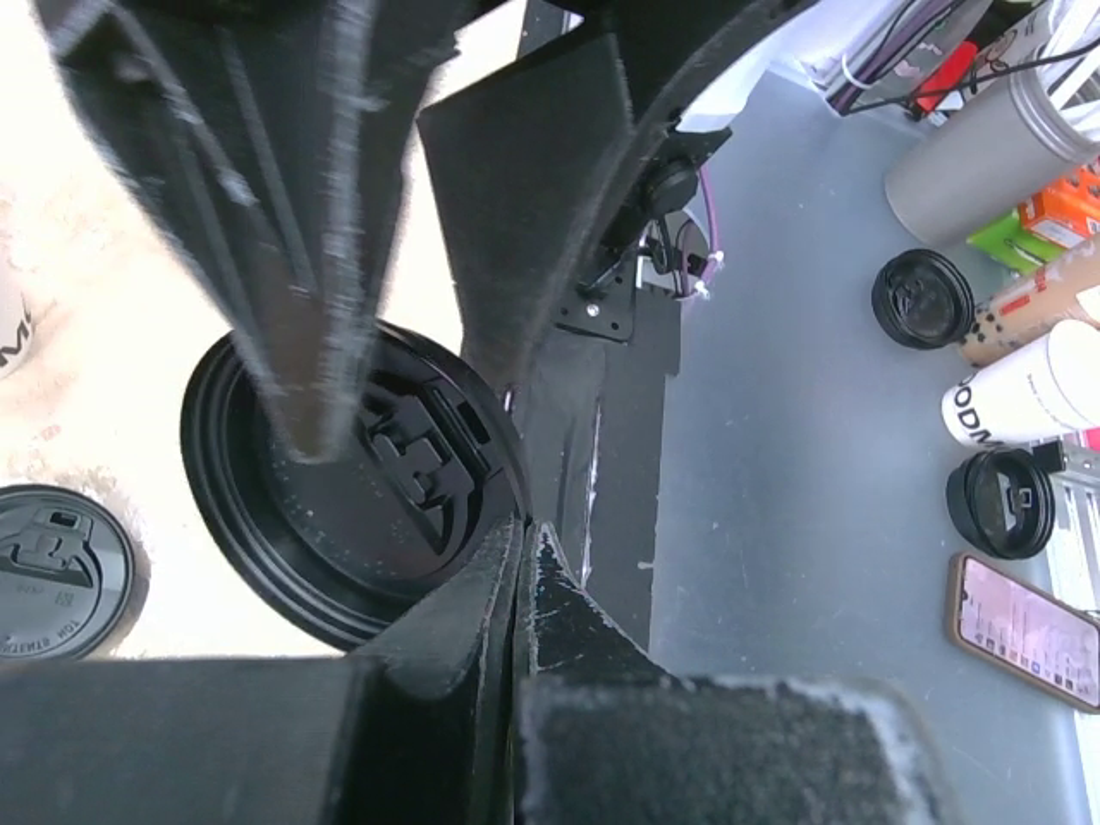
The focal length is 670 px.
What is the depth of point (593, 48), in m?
0.141
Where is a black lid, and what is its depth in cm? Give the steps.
Pixel: (922, 299)
Opposite edges: (872, 299), (973, 299)
Span in the image = 973 - 872 = 101 px
Physical span: about 9.5 cm
Depth = focal length * physical span / span in the image = 670 * 9.5 / 101 = 63.0 cm
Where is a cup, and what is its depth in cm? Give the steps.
Pixel: (1040, 394)
Opposite edges: (1015, 352), (1036, 439)
Span in the image = sqrt((1036 - 1015)^2 + (439 - 352)^2) = 89 px
Physical span: about 7.5 cm
Depth = focal length * physical span / span in the image = 670 * 7.5 / 89 = 56.5 cm
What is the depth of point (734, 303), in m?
0.553
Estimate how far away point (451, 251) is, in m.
0.177
